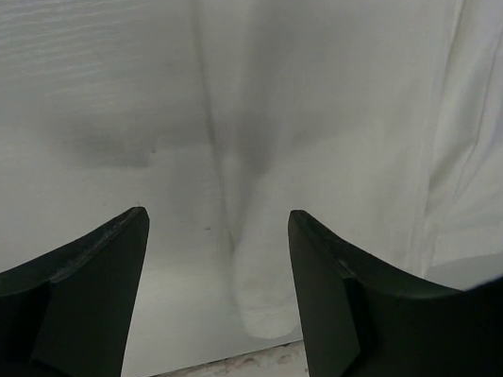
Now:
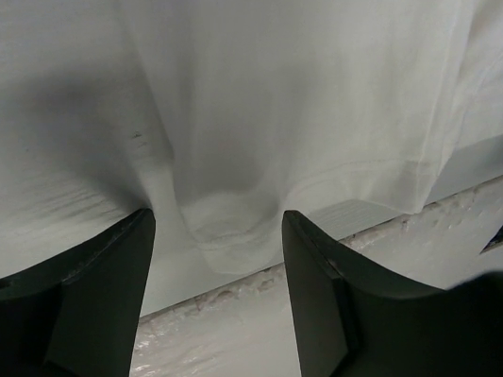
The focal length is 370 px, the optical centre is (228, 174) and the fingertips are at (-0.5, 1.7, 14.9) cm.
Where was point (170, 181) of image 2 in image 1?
[226, 266]
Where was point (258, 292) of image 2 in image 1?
[276, 364]
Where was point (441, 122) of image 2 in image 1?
[417, 239]
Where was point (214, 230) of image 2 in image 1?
[253, 301]
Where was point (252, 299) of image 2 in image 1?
[271, 369]
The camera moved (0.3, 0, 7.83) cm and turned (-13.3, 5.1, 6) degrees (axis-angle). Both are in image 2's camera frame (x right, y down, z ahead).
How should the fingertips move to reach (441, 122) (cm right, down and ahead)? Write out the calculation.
In image 1: (417, 239)
Lens distortion: small
Corrected for the turn = (417, 239) rotated by (13.3, -5.1, -6) degrees = (377, 134)
Disparity in x = 377 - 441 = -64 px
Pixels from centre = 377 - 228 = 149 px
Depth = (focal length * move right - pixels from centre * move ahead) / disparity = (370 * 0.3 - 149 * 7.83) / (-64) = (111 - 1166.67) / (-64) = -1055.67 / (-64) = 16.5 cm
Right of the camera = (x - centre x) * depth / focal length = (441 - 228) * 16.5 / 370 = 9.5 cm
Down from the camera = (y - centre y) * depth / focal length = (122 - 174) * 16.5 / 370 = -2.3 cm
From the fingertips = (right, down, depth) - fingertips = (9.5, -2.3, 16.5) - (-0.5, 1.7, 14.9) = (10.0, -4.0, 1.6) cm
Between the fingers? no
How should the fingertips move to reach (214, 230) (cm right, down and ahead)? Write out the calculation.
In image 1: (253, 301)
Lens distortion: too large to triangulate
Estimated depth ≈ 16.9 cm
Right of the camera = (x - centre x) * depth / focal length = (214 - 228) * 16.9 / 370 = -0.6 cm
Down from the camera = (y - centre y) * depth / focal length = (230 - 174) * 16.9 / 370 = 2.6 cm
From the fingertips = (right, down, depth) - fingertips = (-0.6, 2.6, 16.9) - (-0.5, 1.7, 14.9) = (-0.1, 0.9, 2.0) cm
Between the fingers? no
